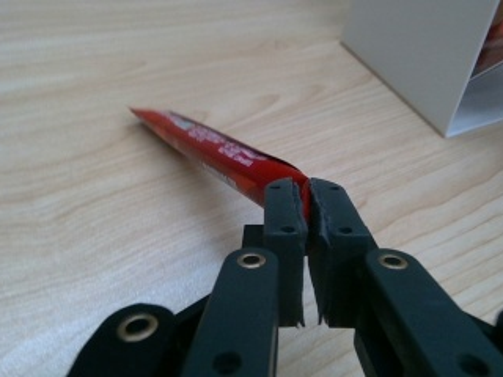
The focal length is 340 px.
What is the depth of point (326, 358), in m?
0.126
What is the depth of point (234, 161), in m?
0.128
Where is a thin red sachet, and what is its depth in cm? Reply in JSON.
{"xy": [241, 165], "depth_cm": 12.5}
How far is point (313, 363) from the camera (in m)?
0.124
